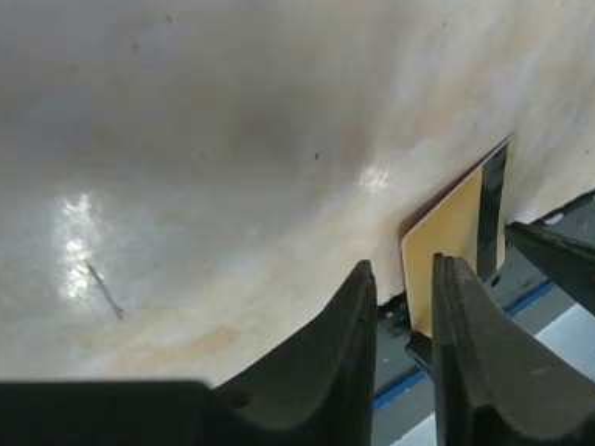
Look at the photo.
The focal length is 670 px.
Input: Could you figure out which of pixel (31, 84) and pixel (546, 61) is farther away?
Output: Pixel (546, 61)
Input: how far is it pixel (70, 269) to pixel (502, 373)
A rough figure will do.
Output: 0.08 m
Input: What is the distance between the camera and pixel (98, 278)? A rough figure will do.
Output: 0.13 m
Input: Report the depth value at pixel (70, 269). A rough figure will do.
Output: 0.12 m
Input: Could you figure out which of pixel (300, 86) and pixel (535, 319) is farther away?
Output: Pixel (535, 319)
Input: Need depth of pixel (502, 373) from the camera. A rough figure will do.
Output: 0.08 m
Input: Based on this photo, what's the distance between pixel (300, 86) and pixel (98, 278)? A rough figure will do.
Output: 0.05 m
